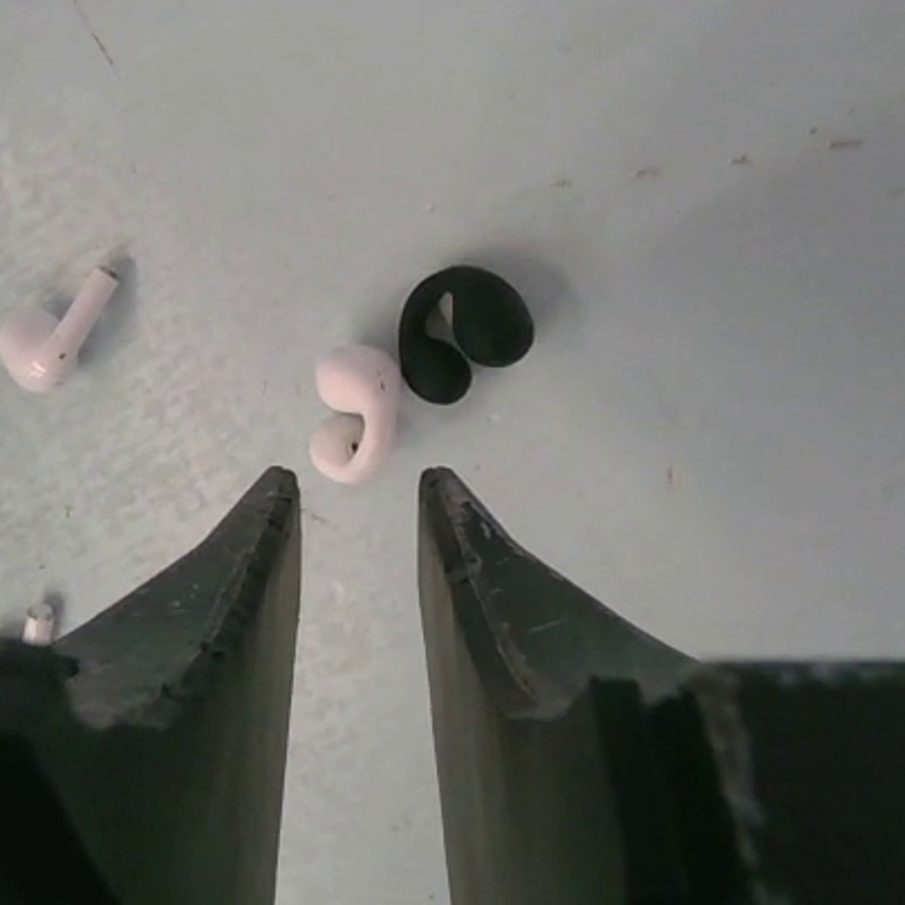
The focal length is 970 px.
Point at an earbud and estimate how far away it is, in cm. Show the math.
Position in the image: (355, 377)
Edges: (350, 483), (362, 345)
Span in the image = √((362 - 350)² + (483 - 345)²) = 139 px
Real span ≈ 2.7 cm
Depth = focal length × real span / span in the image = 970 × 2.7 / 139 = 18.8 cm
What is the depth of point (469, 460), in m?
0.193
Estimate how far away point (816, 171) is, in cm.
16.2
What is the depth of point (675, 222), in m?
0.171
